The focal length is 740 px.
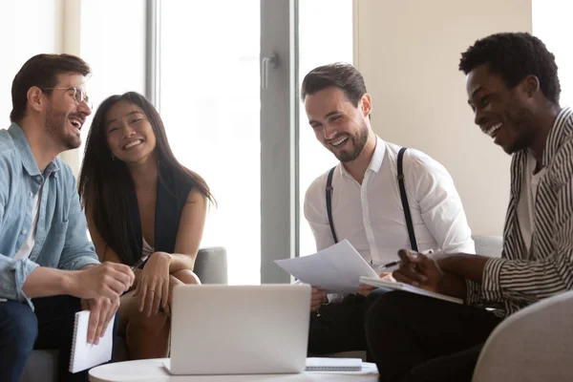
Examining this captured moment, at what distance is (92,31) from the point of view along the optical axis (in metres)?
4.21

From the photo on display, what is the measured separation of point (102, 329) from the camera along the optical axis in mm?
2078

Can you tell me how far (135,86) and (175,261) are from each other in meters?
1.99

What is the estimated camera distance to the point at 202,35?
4.25 meters

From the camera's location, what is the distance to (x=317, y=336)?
8.18 feet

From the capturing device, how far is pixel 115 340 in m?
2.32

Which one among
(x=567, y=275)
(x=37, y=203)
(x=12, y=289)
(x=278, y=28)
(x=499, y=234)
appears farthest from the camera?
(x=278, y=28)

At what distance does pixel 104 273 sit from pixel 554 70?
1.30 m

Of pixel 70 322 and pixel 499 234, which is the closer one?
pixel 70 322

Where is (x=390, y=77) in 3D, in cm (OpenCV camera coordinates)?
(44, -48, 316)

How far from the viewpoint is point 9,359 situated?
197cm

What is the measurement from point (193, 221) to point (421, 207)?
0.89 m

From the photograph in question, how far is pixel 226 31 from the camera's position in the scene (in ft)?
13.6

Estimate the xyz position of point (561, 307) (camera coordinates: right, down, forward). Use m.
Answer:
(0.51, 0.22, 1.37)

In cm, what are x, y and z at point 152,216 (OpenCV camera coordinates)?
(-54, 10, 299)

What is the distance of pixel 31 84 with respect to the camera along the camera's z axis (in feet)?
8.21

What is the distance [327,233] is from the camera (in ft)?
9.16

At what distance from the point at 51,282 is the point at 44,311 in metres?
0.26

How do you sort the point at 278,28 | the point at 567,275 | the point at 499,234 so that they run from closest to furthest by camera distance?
the point at 567,275 → the point at 499,234 → the point at 278,28

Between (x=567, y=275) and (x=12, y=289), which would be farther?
(x=12, y=289)

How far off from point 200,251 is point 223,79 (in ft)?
4.57

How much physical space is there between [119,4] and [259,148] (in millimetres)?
1272

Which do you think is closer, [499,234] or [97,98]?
[499,234]
